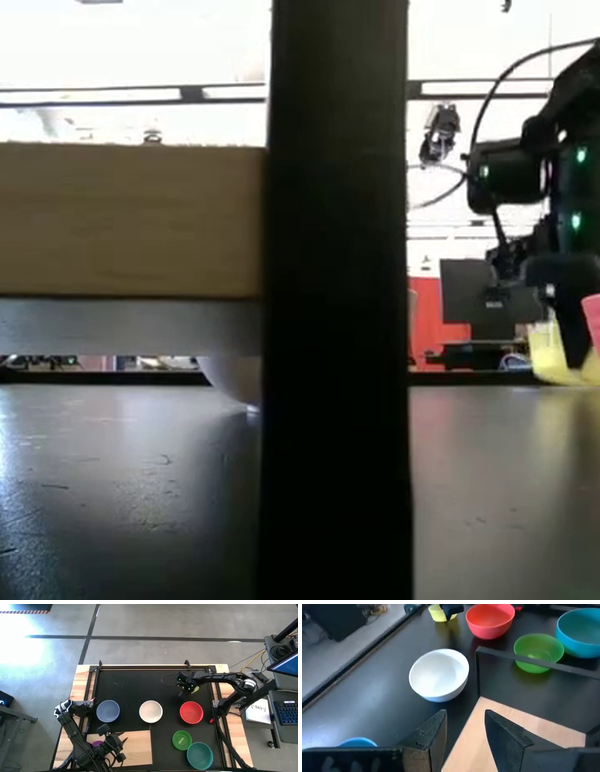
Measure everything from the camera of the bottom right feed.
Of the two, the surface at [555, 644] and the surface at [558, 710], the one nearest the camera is the surface at [558, 710].
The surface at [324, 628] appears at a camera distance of 2207 millimeters.
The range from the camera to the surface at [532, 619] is 530 millimeters.
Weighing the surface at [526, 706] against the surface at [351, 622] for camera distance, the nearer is the surface at [526, 706].
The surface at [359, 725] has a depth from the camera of 403 millimeters.
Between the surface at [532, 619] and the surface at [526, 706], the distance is 353 millimeters.
